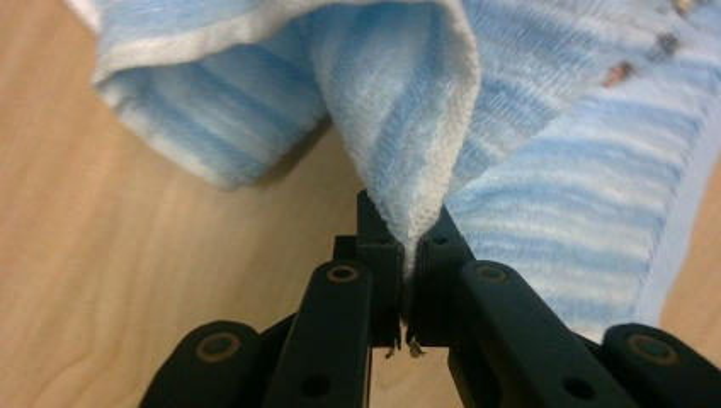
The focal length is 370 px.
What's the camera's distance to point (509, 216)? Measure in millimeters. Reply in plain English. The estimated depth of point (509, 216) from the camera is 146mm.
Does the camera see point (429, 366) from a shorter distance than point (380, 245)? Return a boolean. false
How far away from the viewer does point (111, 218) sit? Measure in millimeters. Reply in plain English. From where the picture was taken, point (111, 218) is about 158mm away.
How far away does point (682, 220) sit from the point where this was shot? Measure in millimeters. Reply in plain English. The z-distance from the camera to point (682, 220) is 143mm.
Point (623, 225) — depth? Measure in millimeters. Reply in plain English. The depth of point (623, 225) is 147mm.
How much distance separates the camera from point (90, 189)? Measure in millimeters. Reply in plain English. Along the camera's viewing axis, point (90, 189) is 157mm out.
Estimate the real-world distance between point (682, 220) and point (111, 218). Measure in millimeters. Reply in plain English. Measured point to point, point (682, 220) and point (111, 218) are 234mm apart.
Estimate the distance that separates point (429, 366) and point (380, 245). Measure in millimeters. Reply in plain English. From point (429, 366) to point (380, 245) it is 99mm.
